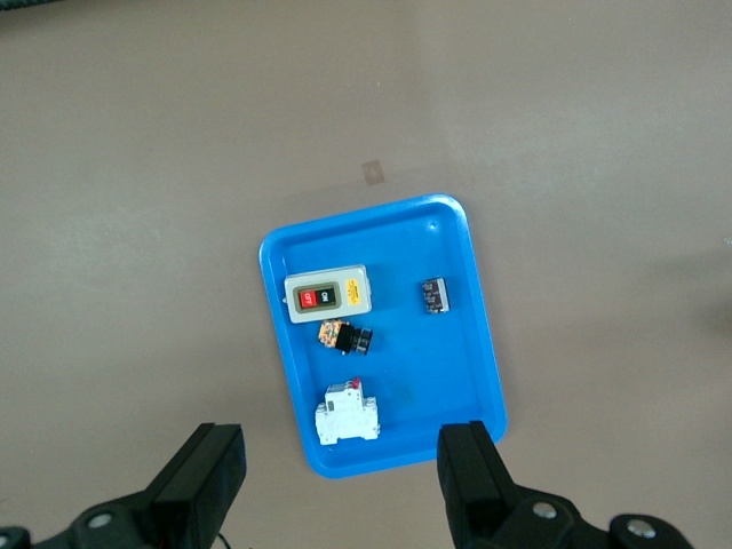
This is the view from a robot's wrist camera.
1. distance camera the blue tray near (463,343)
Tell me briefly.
From where the picture was taken, the blue tray near (463,343) is about 58.1 centimetres away.
